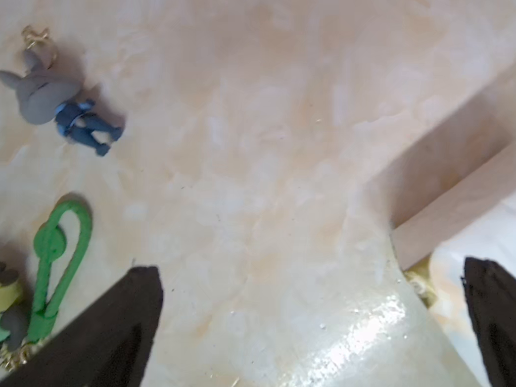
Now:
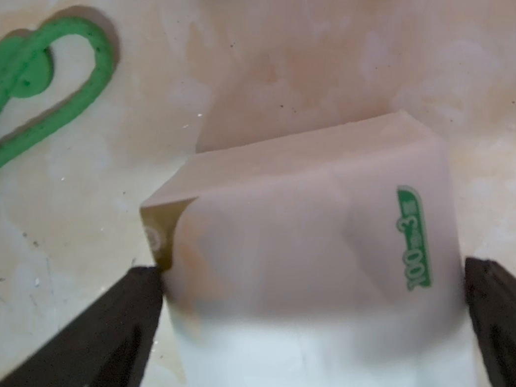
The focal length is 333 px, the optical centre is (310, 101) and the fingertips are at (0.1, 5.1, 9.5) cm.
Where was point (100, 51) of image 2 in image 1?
[78, 213]
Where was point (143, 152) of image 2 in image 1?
[125, 257]
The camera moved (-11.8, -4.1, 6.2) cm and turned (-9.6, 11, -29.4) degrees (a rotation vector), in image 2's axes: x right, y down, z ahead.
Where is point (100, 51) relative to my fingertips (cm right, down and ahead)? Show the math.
In image 1: (78, 213)
Lens distortion: small
Corrected for the turn = (78, 213) rotated by (9.6, -11, 29.4) degrees = (-44, 5)
Parallax in x = -44 - 100 = -144 px
Pixels from centre = -44 - 310 = -354 px
Depth = (focal length · move right - pixels from centre · move ahead) / parallax = (333 · (-11.8) - (-354) · 6.2) / (-144) = (-3929.4 - (-2194.8)) / (-144) = -1734.6 / (-144) = 12.0 cm
Right of the camera = (x - centre x) · depth / focal length = (100 - 310) · 12.0 / 333 = -7.6 cm
Down from the camera = (y - centre y) · depth / focal length = (51 - 101) · 12.0 / 333 = -1.8 cm
From the fingertips = (right, down, depth) - fingertips = (-7.6, -1.8, 12.0) - (0.1, 5.1, 9.5) = (-7.7, -6.9, 2.5) cm
Would the fingertips close on that exact spot? no
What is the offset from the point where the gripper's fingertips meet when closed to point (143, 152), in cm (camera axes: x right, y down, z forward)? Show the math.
In image 1: (125, 257)
Lens distortion: small
Corrected for the turn = (125, 257) rotated by (9.6, -11, 29.4) degrees = (-6, 77)
Parallax in x = -6 - 143 = -149 px
Pixels from centre = -6 - 310 = -316 px
Depth = (focal length · move right - pixels from centre · move ahead) / parallax = (333 · (-11.8) - (-316) · 6.2) / (-149) = (-3929.4 - (-1959.2)) / (-149) = -1970.2 / (-149) = 13.2 cm
Right of the camera = (x - centre x) · depth / focal length = (143 - 310) · 13.2 / 333 = -6.6 cm
Down from the camera = (y - centre y) · depth / focal length = (152 - 101) · 13.2 / 333 = 2.0 cm
From the fingertips = (right, down, depth) - fingertips = (-6.6, 2.0, 13.2) - (0.1, 5.1, 9.5) = (-6.7, -3.1, 3.7) cm
Would the fingertips close on that exact spot? no
